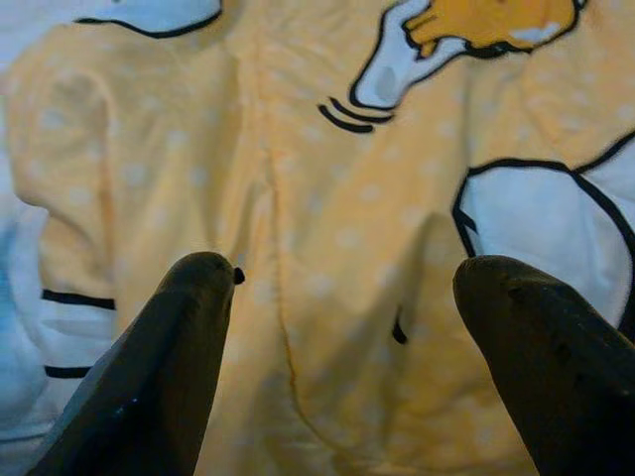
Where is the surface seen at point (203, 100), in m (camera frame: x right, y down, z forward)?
(-0.067, -0.080, 0.239)

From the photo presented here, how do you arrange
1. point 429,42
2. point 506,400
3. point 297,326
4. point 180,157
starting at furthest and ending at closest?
point 429,42
point 180,157
point 297,326
point 506,400

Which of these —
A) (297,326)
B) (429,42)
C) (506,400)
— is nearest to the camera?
(506,400)

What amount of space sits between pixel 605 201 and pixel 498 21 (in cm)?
15.9

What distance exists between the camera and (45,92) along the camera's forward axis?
0.217m

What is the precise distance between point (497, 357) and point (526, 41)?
25.2cm

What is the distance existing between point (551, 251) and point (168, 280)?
177 mm

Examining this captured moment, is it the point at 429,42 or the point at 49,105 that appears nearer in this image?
the point at 49,105

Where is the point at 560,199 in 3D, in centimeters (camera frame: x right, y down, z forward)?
(11.9, -1.8, 19.6)

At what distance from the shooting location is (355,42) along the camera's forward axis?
11.40 inches

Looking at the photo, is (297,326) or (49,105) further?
(49,105)

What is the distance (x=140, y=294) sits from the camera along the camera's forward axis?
0.592 ft

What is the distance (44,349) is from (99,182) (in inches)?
3.55

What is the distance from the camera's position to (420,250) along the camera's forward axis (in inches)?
7.07

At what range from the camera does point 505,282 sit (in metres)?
0.082

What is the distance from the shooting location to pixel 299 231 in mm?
188

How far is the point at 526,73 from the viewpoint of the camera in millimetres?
242

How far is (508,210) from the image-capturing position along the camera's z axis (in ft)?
0.645

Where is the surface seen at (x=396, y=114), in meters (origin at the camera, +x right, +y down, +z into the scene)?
(0.045, -0.069, 0.228)

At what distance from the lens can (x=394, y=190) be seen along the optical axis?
19.3 centimetres

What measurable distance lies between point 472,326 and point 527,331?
25mm

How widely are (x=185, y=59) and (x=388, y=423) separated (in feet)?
0.850

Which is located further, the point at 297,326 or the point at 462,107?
the point at 462,107
